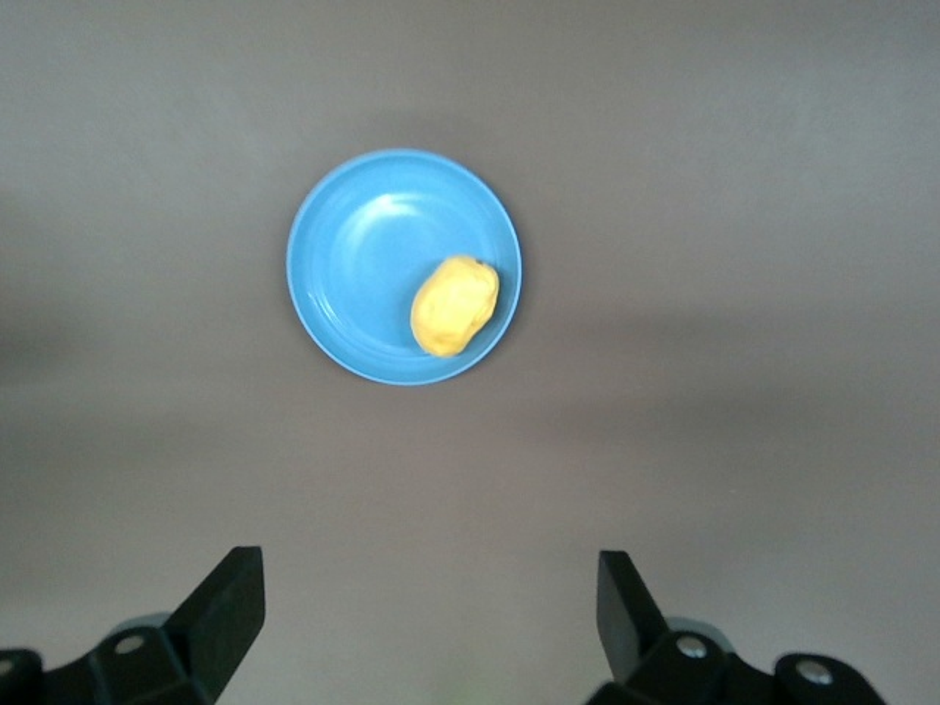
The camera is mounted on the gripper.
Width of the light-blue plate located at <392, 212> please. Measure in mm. 199 millimeters
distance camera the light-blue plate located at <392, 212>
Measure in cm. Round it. 49 centimeters
